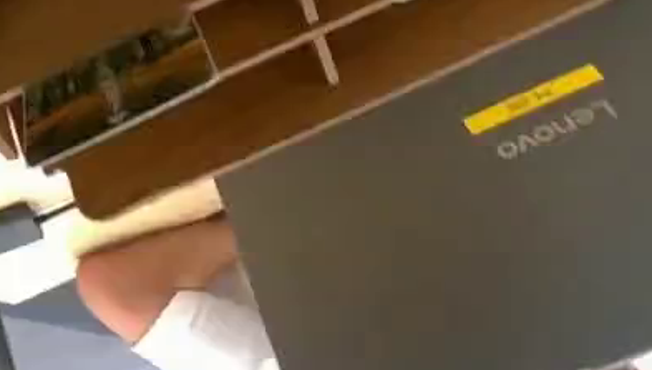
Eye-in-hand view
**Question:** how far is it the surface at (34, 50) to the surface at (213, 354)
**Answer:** 44.9 cm

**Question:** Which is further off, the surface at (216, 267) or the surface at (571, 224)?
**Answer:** the surface at (216, 267)

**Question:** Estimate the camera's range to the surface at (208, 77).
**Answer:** 17.9 cm

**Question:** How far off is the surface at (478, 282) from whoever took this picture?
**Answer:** 36.6 cm

